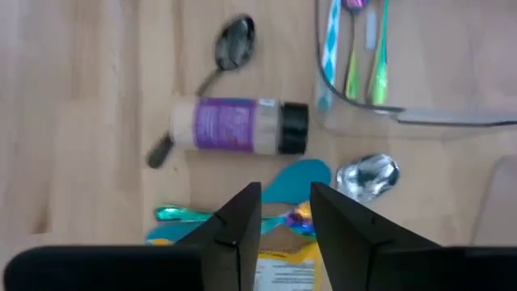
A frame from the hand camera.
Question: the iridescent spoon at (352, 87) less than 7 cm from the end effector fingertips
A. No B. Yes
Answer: A.

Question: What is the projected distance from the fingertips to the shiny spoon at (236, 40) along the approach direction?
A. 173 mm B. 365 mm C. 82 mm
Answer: A.

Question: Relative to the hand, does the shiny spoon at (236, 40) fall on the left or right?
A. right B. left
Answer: B.

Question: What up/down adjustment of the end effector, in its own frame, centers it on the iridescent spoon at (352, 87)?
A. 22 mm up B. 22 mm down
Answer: A.

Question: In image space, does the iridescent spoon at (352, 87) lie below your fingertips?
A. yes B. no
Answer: B.

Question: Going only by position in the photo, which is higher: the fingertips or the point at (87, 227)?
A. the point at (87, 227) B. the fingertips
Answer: B.

